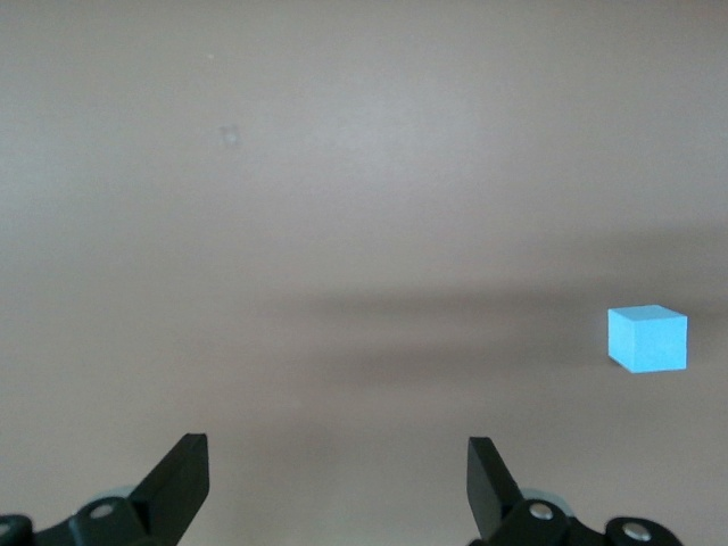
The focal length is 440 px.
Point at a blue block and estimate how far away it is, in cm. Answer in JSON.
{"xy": [650, 338], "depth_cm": 49.6}
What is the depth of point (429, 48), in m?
0.499
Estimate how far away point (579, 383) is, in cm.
56.8
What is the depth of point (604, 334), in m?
0.554
